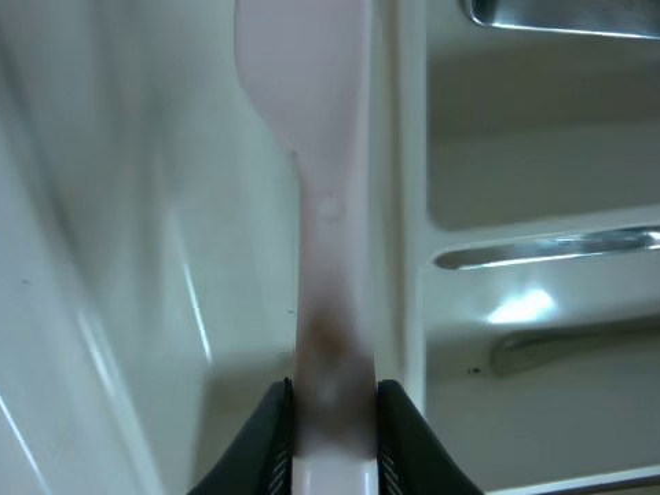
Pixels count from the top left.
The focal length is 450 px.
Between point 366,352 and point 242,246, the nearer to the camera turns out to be point 366,352.
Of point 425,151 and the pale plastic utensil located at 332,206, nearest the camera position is the pale plastic utensil located at 332,206.
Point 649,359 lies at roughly 185mm from the camera.
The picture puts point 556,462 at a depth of 165mm.
